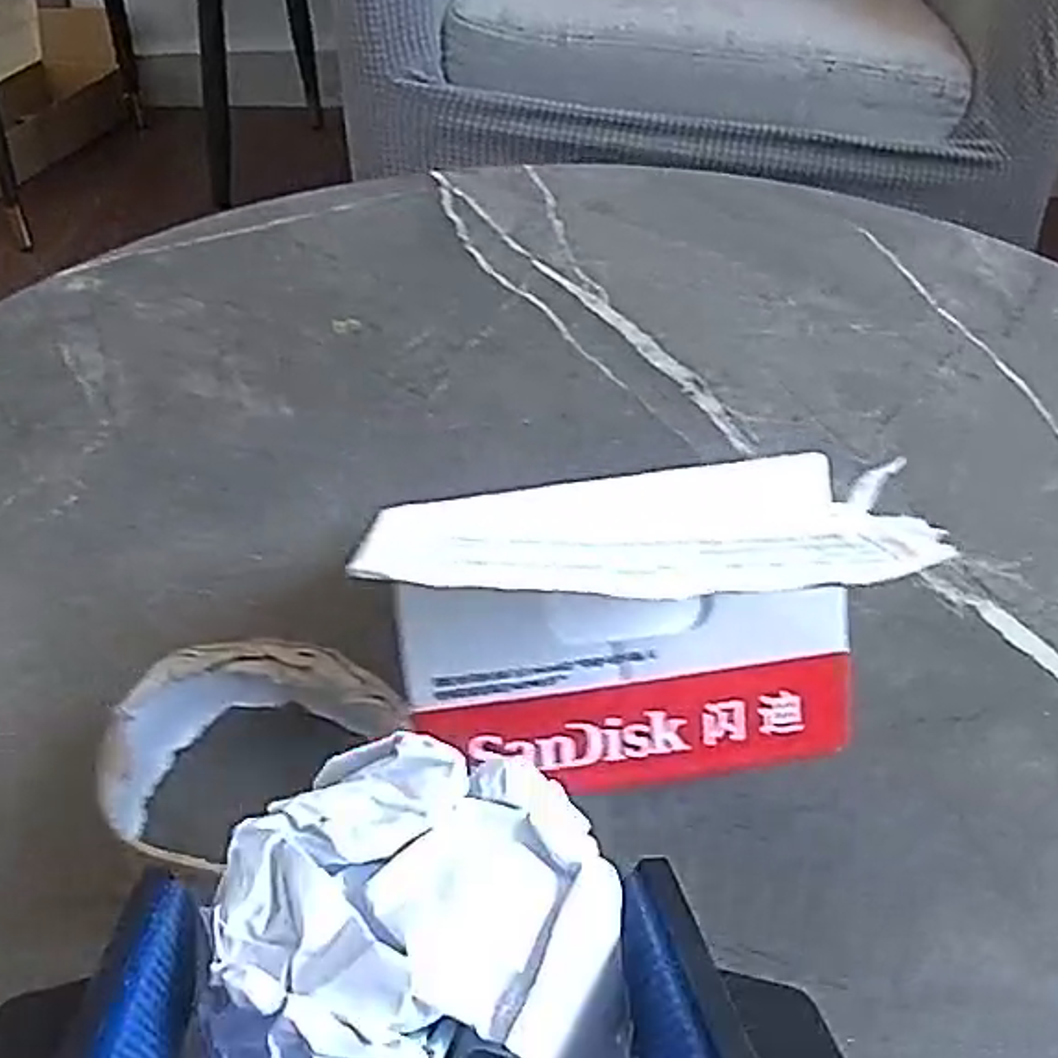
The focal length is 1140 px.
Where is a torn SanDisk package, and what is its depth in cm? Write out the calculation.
Position in the image: (625, 652)
Edge pixels: (640, 475), (681, 778)
Span in pixels = √((681 − 640)² + (778 − 475)²) = 306 px
Real span ≈ 5.1 cm
Depth = focal length × real span ÷ span in pixels = 1140 × 5.1 ÷ 306 = 19.0 cm
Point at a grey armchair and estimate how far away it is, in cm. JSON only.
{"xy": [492, 43], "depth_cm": 91.0}
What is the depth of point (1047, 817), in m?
0.171
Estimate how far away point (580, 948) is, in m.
0.103
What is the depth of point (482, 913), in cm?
10.4
